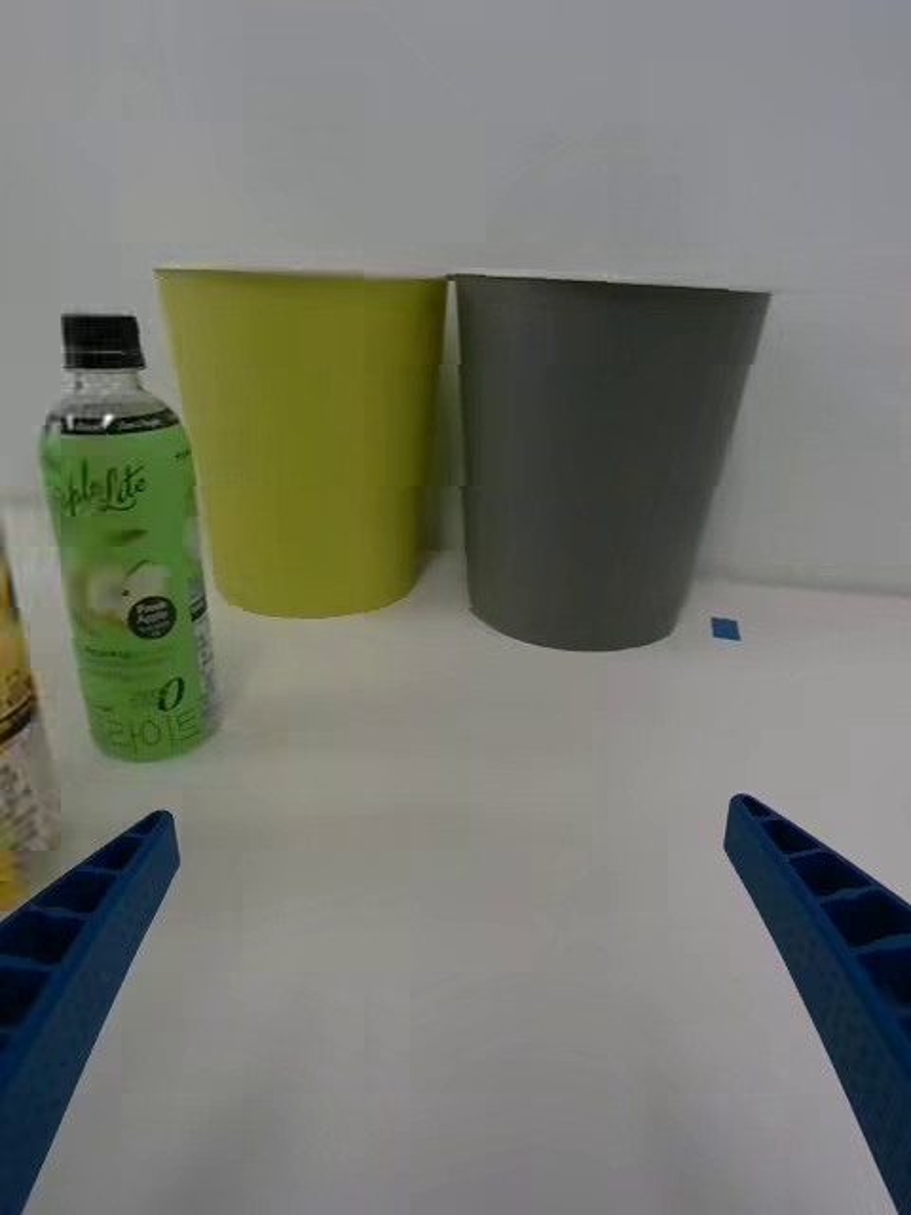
How long is it, the gray bin seen at 596,452? Answer: 22.9 cm.
For this image, determine the depth of the gray bin seen at 596,452. Answer: 43.8 cm.
How much is the width of the gray bin seen at 596,452? Answer: 16.2 cm.
